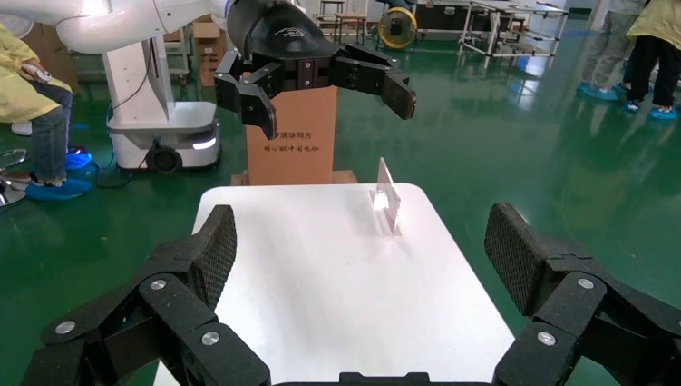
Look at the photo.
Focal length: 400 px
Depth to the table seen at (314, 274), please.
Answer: It's 29.9 in away.
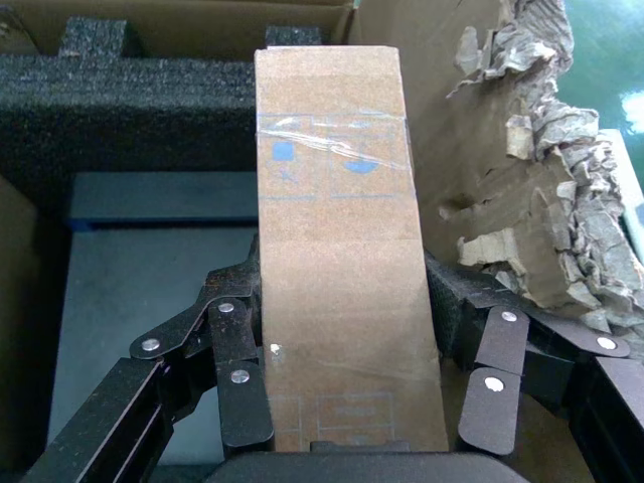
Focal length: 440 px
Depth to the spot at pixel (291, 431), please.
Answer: It's 4.6 in away.
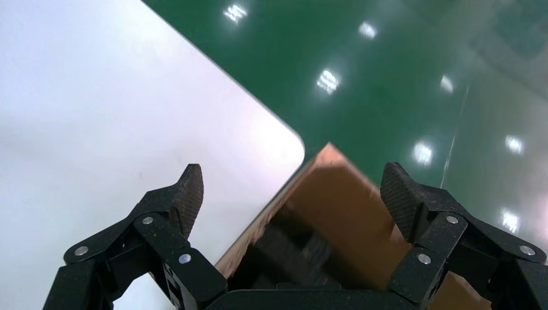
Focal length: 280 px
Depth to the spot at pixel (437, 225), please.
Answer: It's 3.8 in away.
